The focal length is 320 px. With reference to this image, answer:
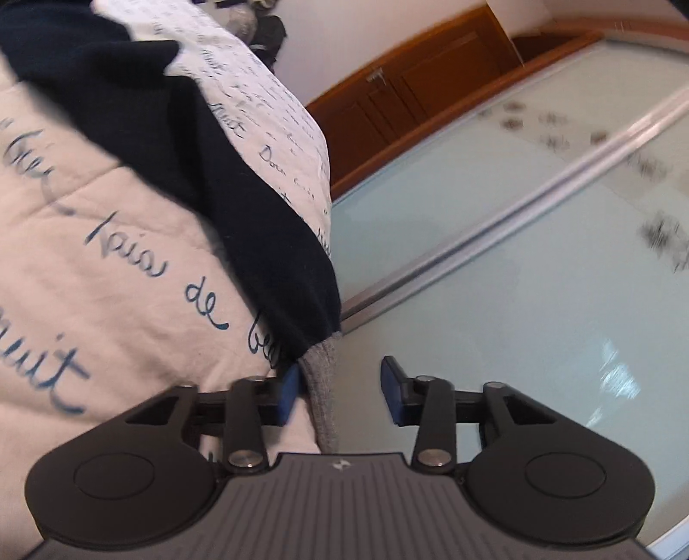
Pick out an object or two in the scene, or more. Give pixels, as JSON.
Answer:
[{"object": "grey cuff", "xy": [323, 387]}]

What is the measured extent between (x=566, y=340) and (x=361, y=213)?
883 mm

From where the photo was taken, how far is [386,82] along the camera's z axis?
6.450 feet

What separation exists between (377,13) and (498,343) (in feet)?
7.792

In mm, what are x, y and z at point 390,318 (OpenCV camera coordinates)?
(103, 62, 675)

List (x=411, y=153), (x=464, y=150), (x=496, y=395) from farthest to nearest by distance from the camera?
(x=411, y=153), (x=464, y=150), (x=496, y=395)

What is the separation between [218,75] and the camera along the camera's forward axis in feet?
0.943

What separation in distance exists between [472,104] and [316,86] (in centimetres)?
130.5

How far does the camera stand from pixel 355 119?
2.129 m

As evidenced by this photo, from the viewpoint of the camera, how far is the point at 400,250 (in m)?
0.820

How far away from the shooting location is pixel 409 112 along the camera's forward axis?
83.09 inches

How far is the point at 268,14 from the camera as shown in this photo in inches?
63.16

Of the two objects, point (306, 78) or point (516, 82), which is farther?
point (306, 78)

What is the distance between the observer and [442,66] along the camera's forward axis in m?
1.880

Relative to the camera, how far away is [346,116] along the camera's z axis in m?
2.114

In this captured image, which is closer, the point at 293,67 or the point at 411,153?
the point at 411,153

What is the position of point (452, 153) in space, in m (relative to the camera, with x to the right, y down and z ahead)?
(0.390, -0.477, 1.022)

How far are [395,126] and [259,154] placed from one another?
2.255 m
